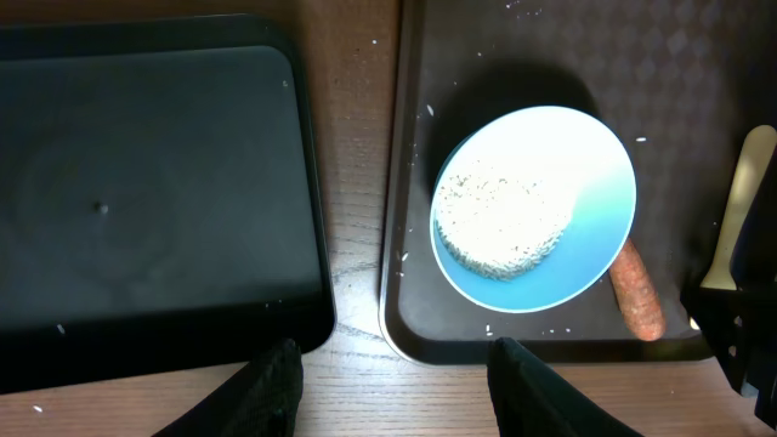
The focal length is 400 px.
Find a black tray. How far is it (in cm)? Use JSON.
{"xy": [165, 265], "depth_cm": 24.9}
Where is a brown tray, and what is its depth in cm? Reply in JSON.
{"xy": [651, 64], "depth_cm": 24.7}
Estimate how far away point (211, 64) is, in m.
0.22
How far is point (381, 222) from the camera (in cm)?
26.1
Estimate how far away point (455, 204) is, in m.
0.25
